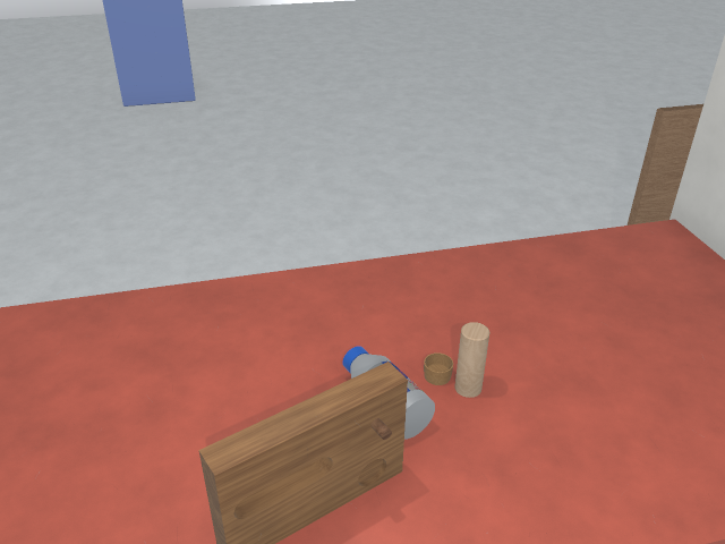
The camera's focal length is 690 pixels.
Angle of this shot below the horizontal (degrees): 35
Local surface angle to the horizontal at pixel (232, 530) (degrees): 90
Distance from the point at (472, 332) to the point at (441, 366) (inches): 3
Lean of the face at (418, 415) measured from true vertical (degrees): 0
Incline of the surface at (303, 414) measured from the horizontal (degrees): 0
